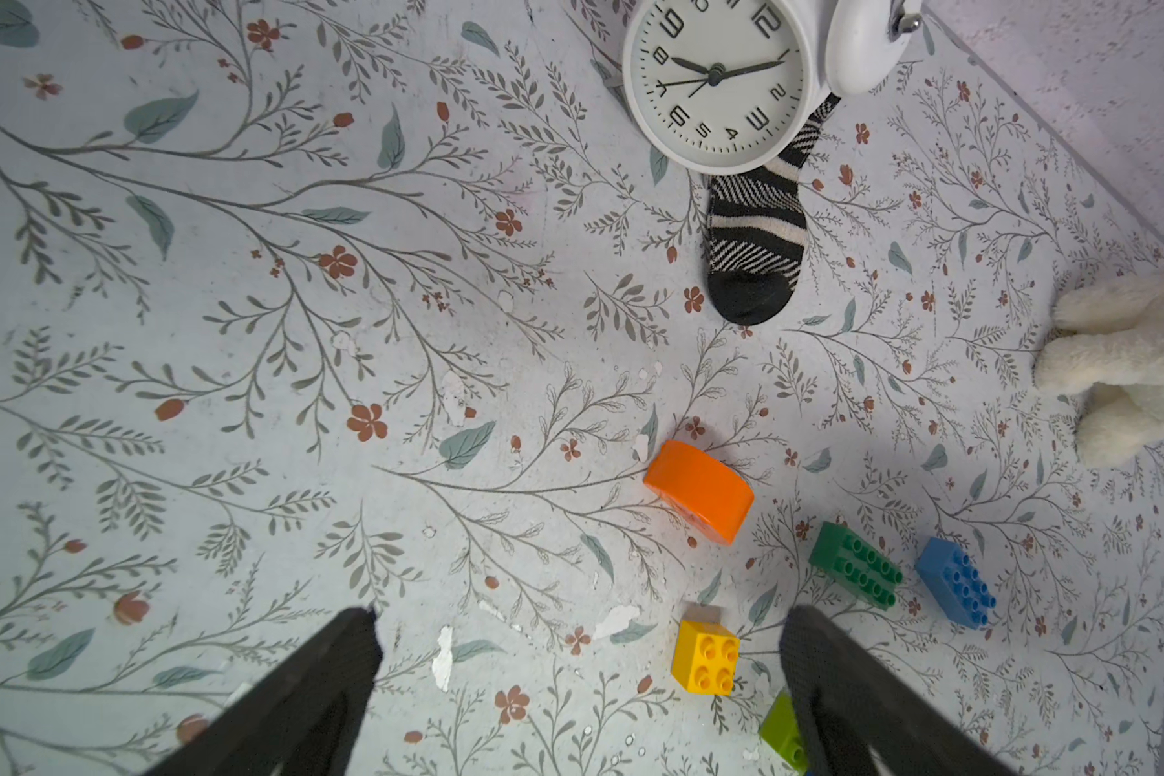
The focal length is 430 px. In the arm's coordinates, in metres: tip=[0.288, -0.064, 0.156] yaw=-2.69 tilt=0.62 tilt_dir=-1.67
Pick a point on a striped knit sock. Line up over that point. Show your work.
Striped knit sock: pixel (756, 216)
Where the gripper would land: (495, 496)
Gap right in the picture ≈ 0.169 m
Gap up in the picture ≈ 0.163 m
Picture right, in the arm's axes = (cos(yaw), sin(yaw)) = (cos(-2.69), sin(-2.69)) = (-0.900, -0.436)
Picture up, in the arm's axes = (-sin(yaw), cos(yaw)) = (0.436, -0.900)
Move = gap right * picture right + gap up * picture up = 0.169 * (-0.900, -0.436) + 0.163 * (0.436, -0.900) = (-0.081, -0.220) m
New position = tip + move = (0.288, -0.064) + (-0.081, -0.220) = (0.207, -0.284) m
Distance to move = sqrt((-0.081)^2 + (-0.220)^2) = 0.234 m
Lined up before the move (within 0.02 m)? 0.234 >= 0.02, so no
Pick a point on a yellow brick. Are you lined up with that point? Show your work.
Yellow brick: pixel (705, 658)
Where the gripper would land: (495, 496)
Gap right in the picture ≈ 0.121 m
Gap up in the picture ≈ -0.095 m
Picture right, in the arm's axes = (cos(yaw), sin(yaw)) = (cos(-2.69), sin(-2.69)) = (-0.900, -0.436)
Picture up, in the arm's axes = (-sin(yaw), cos(yaw)) = (0.436, -0.900)
Move = gap right * picture right + gap up * picture up = 0.121 * (-0.900, -0.436) + (-0.095) * (0.436, -0.900) = (-0.150, 0.033) m
New position = tip + move = (0.288, -0.064) + (-0.150, 0.033) = (0.138, -0.031) m
Distance to move = sqrt((-0.150)^2 + 0.033^2) = 0.154 m
Lined up (within 0.02 m)? 0.154 >= 0.02, so no
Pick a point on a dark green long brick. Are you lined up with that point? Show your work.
Dark green long brick: pixel (847, 559)
Where the gripper would land: (495, 496)
Gap right in the picture ≈ 0.241 m
Gap up in the picture ≈ -0.055 m
Picture right, in the arm's axes = (cos(yaw), sin(yaw)) = (cos(-2.69), sin(-2.69)) = (-0.900, -0.436)
Picture up, in the arm's axes = (-sin(yaw), cos(yaw)) = (0.436, -0.900)
Move = gap right * picture right + gap up * picture up = 0.241 * (-0.900, -0.436) + (-0.055) * (0.436, -0.900) = (-0.241, -0.056) m
New position = tip + move = (0.288, -0.064) + (-0.241, -0.056) = (0.047, -0.120) m
Distance to move = sqrt((-0.241)^2 + (-0.056)^2) = 0.247 m
Lined up (within 0.02 m)? 0.247 >= 0.02, so no
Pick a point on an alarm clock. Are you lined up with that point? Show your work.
Alarm clock: pixel (731, 68)
Where the gripper would land: (495, 496)
Gap right in the picture ≈ 0.108 m
Gap up in the picture ≈ 0.206 m
Picture right, in the arm's axes = (cos(yaw), sin(yaw)) = (cos(-2.69), sin(-2.69)) = (-0.900, -0.436)
Picture up, in the arm's axes = (-sin(yaw), cos(yaw)) = (0.436, -0.900)
Move = gap right * picture right + gap up * picture up = 0.108 * (-0.900, -0.436) + 0.206 * (0.436, -0.900) = (-0.007, -0.232) m
New position = tip + move = (0.288, -0.064) + (-0.007, -0.232) = (0.281, -0.296) m
Distance to move = sqrt((-0.007)^2 + (-0.232)^2) = 0.232 m
Lined up (within 0.02 m)? 0.232 >= 0.02, so no
